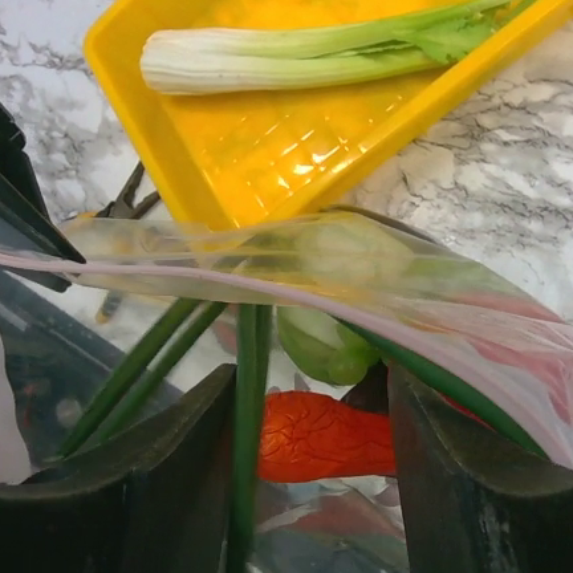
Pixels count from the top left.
To get my fingers lined up with the leek, which way and how far do I move sideways? 0.6 cm to the right, approximately.
How far is the orange carrot from where the fingertips are? 9.3 cm.
How far from the camera would you say the leek is? The camera is 38.6 cm from the leek.
